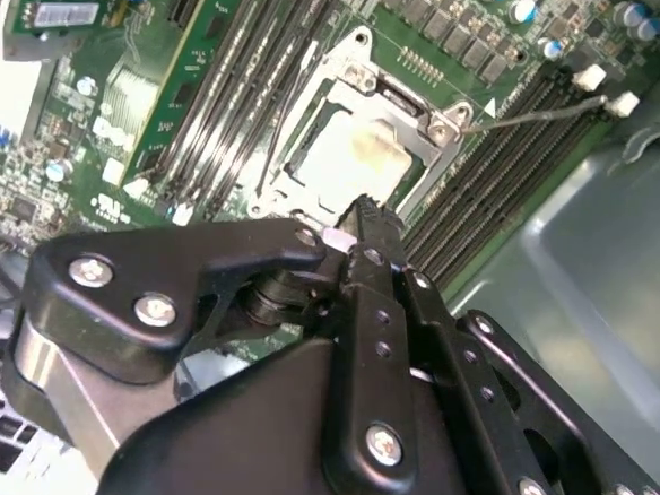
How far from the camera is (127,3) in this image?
0.595ft

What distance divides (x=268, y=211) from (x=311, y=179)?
0.099 feet

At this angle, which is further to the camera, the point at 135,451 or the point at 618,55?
the point at 618,55

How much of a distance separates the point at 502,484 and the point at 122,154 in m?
0.213

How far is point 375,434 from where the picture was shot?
0.206 ft

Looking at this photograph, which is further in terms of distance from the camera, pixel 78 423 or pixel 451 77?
pixel 451 77

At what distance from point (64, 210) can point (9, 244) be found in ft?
0.137

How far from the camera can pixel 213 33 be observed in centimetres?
17.7

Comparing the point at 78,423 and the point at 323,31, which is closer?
the point at 78,423

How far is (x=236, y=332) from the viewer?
102 millimetres

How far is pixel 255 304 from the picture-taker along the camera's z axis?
0.354 ft

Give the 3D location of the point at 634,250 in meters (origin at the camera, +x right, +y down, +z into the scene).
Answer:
(0.115, 0.001, 0.166)

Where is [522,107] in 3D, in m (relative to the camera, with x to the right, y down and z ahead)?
(0.086, -0.063, 0.199)

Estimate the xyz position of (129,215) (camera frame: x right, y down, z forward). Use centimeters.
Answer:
(-10.4, -1.7, 23.3)

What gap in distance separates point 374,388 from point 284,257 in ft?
0.135

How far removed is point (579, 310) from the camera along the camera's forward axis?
6.85 inches

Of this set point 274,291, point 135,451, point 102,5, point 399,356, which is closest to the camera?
point 135,451

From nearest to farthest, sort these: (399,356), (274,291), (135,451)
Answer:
(135,451) < (399,356) < (274,291)

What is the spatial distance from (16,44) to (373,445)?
15.4 centimetres

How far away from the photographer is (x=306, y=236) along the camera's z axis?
115mm

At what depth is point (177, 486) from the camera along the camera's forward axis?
5.1 cm

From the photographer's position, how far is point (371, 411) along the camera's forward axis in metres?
0.066

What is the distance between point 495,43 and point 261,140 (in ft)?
0.362
